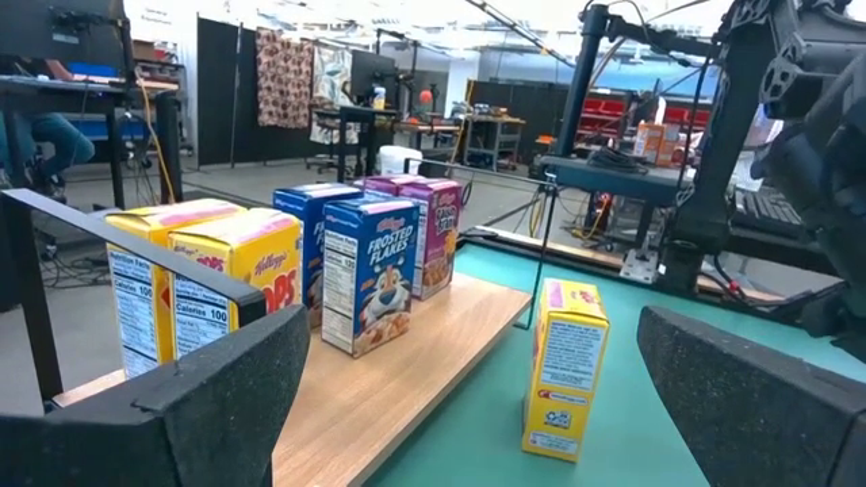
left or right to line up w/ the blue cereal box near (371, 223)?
left

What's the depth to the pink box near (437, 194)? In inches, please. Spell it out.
eighteen inches

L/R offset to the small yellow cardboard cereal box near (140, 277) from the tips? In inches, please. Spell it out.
seven inches to the left

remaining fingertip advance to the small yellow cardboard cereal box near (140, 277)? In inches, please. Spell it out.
five inches

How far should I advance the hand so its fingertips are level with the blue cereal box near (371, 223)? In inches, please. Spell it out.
nine inches

